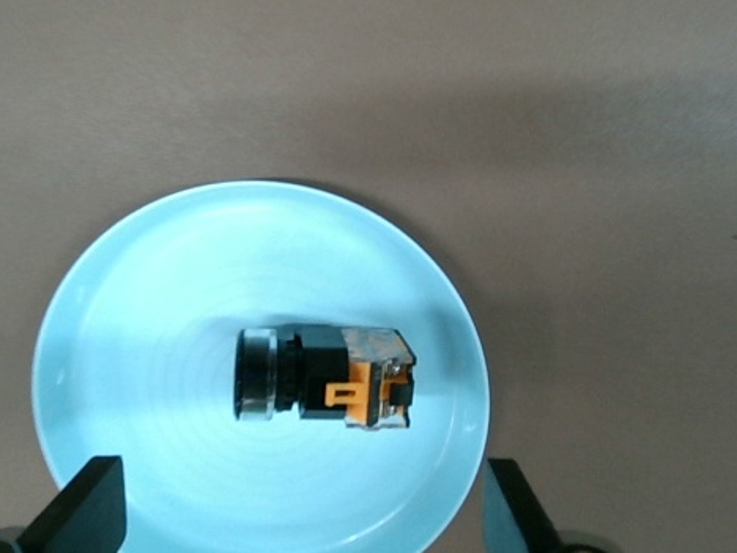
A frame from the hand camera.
The distance between the lens and the orange switch at (340, 380) is 0.222 metres.
The plate at (164, 317) has a depth from the camera of 0.250 metres.
Between the orange switch at (340, 380) and the spot at (243, 363), the distance is 0.036 metres.
Measured point to point, the spot at (575, 276) and the plate at (164, 317) are 0.171 metres apart.
